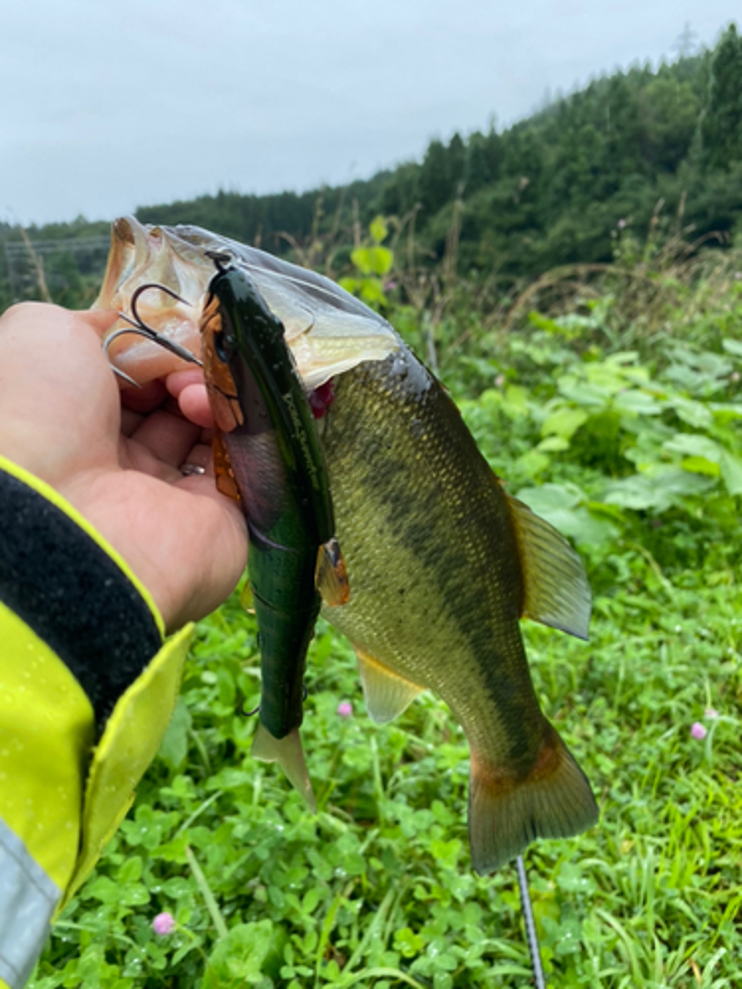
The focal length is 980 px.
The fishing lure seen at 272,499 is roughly 30 mm across.
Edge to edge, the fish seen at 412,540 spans 82 mm.
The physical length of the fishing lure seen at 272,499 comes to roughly 168 mm.
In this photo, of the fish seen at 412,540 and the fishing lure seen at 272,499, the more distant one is the fish.
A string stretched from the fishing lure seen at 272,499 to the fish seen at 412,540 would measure 80 mm.
